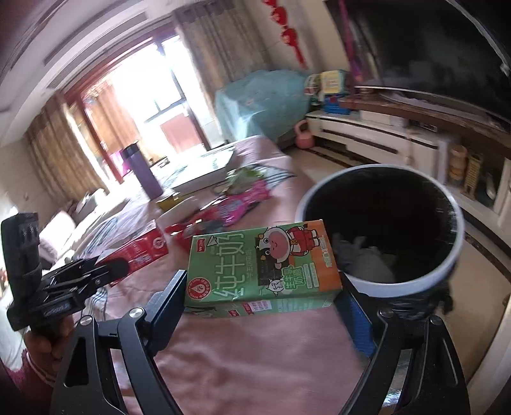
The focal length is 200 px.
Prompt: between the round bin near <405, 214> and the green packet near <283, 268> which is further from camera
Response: the round bin

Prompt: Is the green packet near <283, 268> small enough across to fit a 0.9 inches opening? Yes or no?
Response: no

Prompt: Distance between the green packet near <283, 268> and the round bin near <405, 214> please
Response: ~26.2 centimetres

